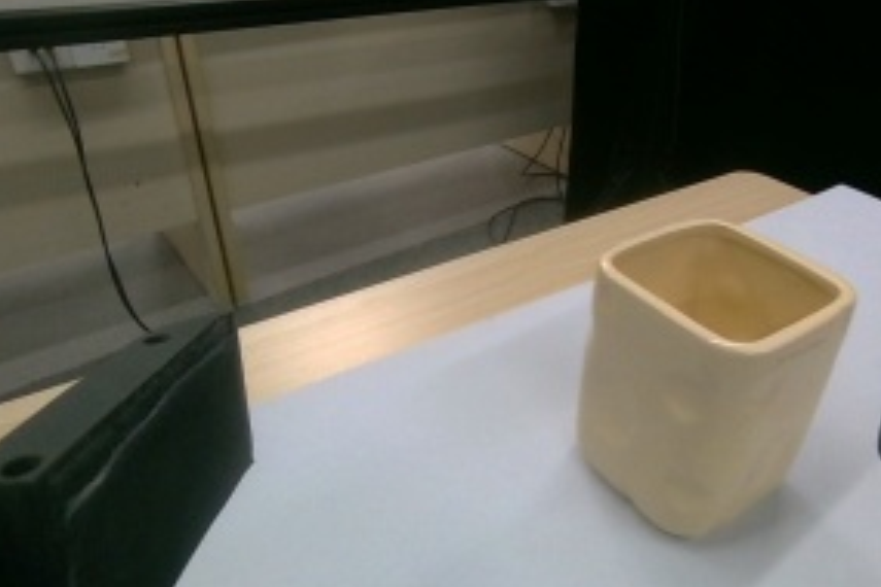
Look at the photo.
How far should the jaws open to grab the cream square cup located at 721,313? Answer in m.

About 0.099 meters.

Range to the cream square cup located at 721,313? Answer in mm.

About 322 millimeters.

